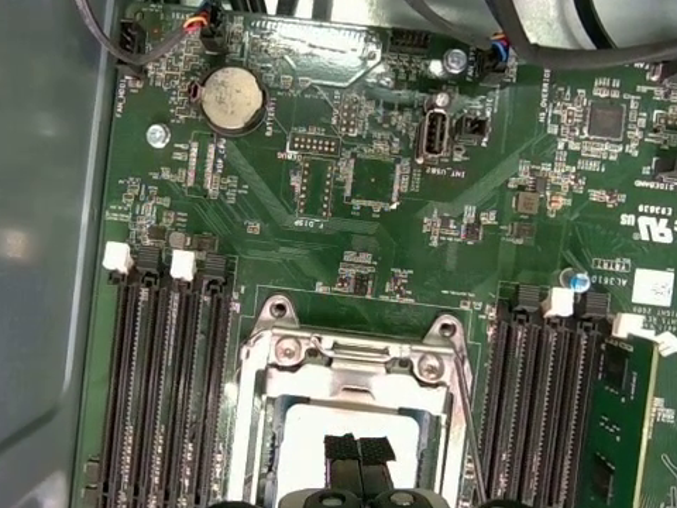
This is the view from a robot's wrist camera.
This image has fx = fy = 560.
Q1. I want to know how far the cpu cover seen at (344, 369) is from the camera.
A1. 0.179 m

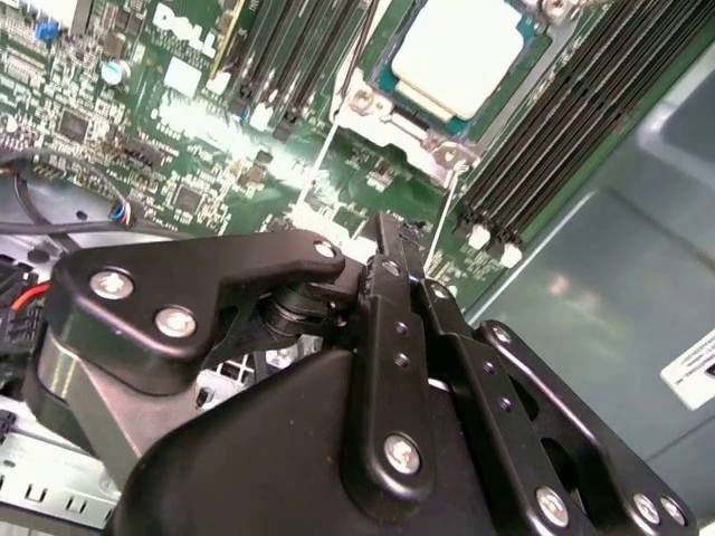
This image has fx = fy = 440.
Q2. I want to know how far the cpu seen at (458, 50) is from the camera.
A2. 0.178 m

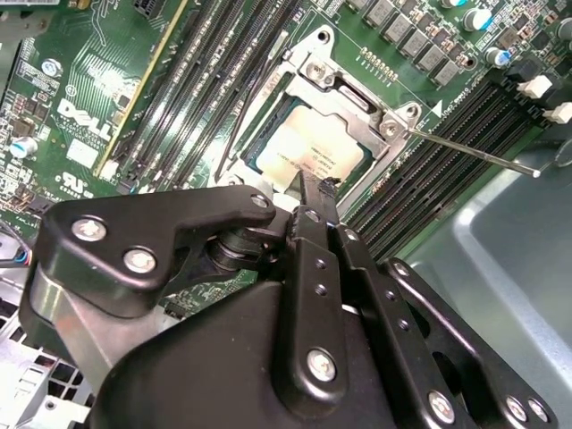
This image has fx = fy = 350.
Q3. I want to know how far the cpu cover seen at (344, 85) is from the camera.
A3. 0.163 m

